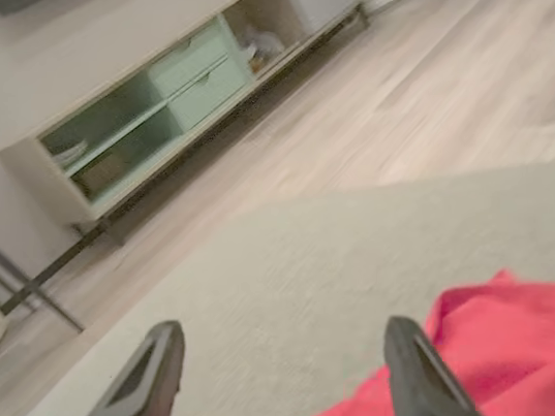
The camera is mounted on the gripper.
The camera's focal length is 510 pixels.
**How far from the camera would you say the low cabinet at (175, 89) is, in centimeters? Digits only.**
214.2

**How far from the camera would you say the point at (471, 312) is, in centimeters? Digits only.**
17.1

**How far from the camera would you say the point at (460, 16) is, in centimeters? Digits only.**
224.7

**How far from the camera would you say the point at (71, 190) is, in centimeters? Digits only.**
183.5

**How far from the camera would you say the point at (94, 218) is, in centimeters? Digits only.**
188.4

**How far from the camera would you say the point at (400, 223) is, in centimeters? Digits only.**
35.4

